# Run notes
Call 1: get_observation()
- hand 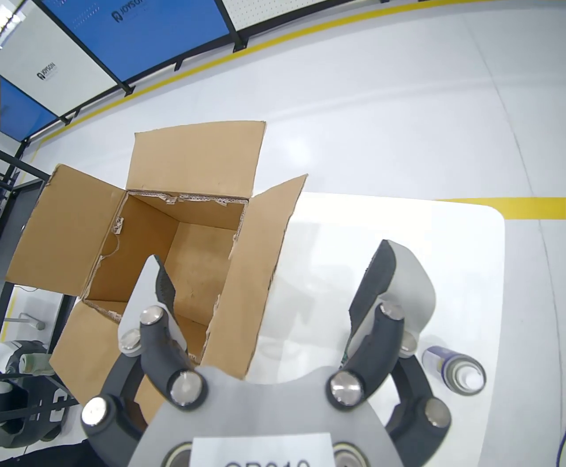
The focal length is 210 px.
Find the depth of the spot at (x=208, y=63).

About 1.97 metres.

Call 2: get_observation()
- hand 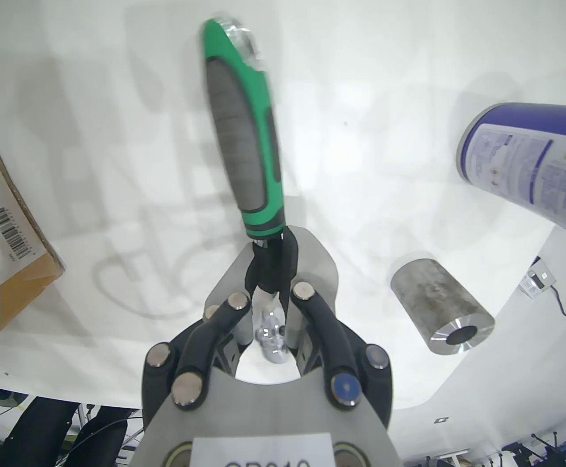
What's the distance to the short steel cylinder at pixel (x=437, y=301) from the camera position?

About 0.12 metres.

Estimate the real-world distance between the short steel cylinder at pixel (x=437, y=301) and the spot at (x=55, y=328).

About 0.33 metres.

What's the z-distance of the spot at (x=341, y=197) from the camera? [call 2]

About 0.13 metres.

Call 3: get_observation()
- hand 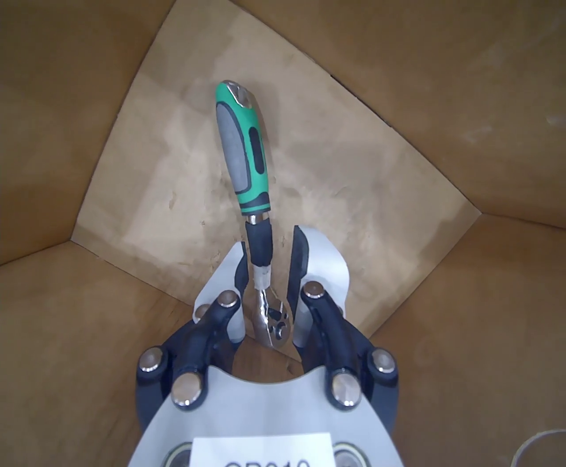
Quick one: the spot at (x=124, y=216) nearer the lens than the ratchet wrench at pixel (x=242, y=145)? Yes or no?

No.

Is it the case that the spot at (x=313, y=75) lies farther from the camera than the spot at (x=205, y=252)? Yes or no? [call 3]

No.

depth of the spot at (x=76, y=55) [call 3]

About 0.11 metres.

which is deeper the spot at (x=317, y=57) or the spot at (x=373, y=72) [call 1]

The spot at (x=317, y=57).

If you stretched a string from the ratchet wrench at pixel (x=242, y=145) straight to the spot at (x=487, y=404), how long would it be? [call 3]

About 0.22 metres.

